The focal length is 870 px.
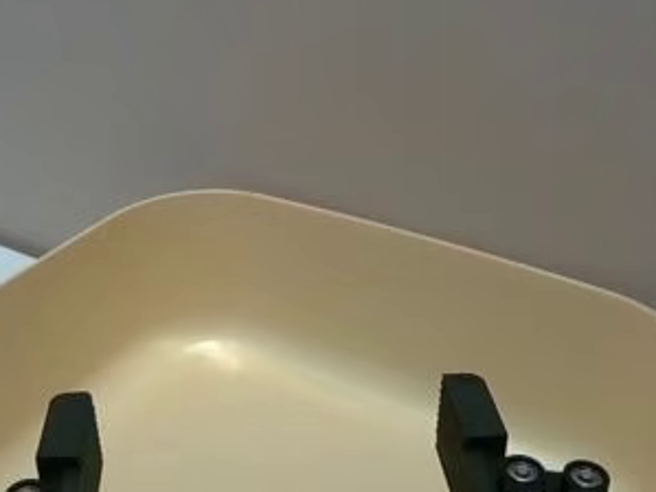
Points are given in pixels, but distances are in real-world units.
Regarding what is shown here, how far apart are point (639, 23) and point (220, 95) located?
6.58 inches

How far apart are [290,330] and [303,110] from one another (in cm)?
10.0

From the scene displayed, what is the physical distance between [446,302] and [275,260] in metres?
0.077

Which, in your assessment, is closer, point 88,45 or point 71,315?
point 71,315

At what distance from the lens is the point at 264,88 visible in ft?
1.163

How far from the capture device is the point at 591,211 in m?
0.321

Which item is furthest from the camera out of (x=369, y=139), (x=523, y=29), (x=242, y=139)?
(x=242, y=139)

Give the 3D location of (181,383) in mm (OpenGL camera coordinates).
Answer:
(-66, -61, -381)

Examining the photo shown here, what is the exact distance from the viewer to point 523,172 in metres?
0.324

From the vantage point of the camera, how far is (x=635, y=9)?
0.279 meters

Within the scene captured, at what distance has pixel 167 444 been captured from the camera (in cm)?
35.3

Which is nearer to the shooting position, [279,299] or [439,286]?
[439,286]

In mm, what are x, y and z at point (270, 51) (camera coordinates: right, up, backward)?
(-23, 78, -344)

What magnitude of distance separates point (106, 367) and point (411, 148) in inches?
6.34

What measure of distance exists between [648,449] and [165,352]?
20.2cm

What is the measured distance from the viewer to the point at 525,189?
327 mm

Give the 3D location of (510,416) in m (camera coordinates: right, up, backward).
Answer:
(0.072, -0.068, -0.354)

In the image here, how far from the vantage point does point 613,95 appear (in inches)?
11.66

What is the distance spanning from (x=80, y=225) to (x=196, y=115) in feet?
0.367

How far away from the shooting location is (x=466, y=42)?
30.8 cm

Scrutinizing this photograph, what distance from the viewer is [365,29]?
322 millimetres

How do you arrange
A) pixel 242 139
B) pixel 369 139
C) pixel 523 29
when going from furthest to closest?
pixel 242 139
pixel 369 139
pixel 523 29

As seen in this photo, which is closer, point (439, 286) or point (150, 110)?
point (439, 286)
